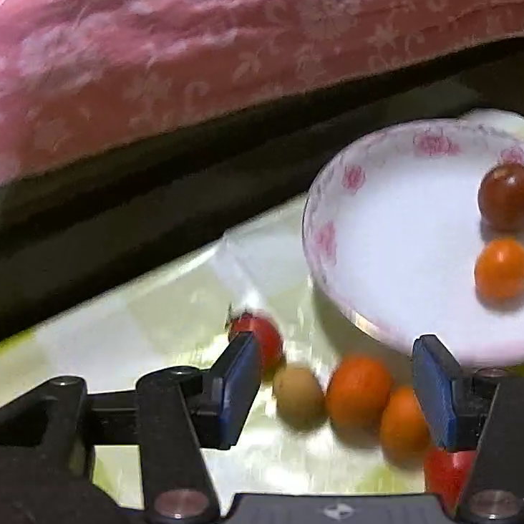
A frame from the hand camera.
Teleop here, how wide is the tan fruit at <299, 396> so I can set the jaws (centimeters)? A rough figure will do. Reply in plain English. The real-world width of the tan fruit at <299, 396> is close to 2 centimeters.
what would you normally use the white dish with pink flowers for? holding or serving food
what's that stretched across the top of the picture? it's a pinkish-red cloth with a pale floral pattern.
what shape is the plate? the plate is round.
